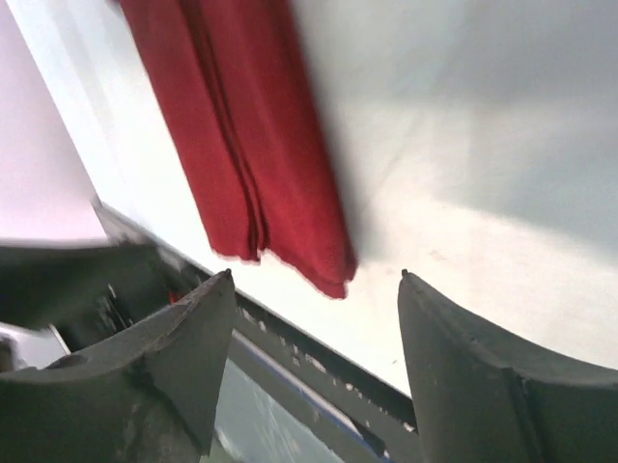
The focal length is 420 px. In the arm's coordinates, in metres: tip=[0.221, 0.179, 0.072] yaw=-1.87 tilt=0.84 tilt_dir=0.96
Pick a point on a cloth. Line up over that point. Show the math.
Cloth: at (218, 48)
Where the gripper would land: (417, 212)
Error right in the image ≈ -0.131 m
Error up in the image ≈ 0.044 m
Image right, in the arm's axes = (cos(yaw), sin(yaw)) = (cos(-1.87), sin(-1.87)) = (-0.295, -0.956)
Image up, in the arm's axes = (-sin(yaw), cos(yaw)) = (0.956, -0.295)
Move = error right × image right + error up × image up = -0.131 × (-0.295, -0.956) + 0.044 × (0.956, -0.295) = (0.081, 0.112) m
New position = tip + move = (0.221, 0.179) + (0.081, 0.112) = (0.302, 0.291) m
Distance to move = √(0.081² + 0.112²) = 0.138 m
Lined up before the move (within 0.02 m)? 0.138 ≥ 0.02, so no
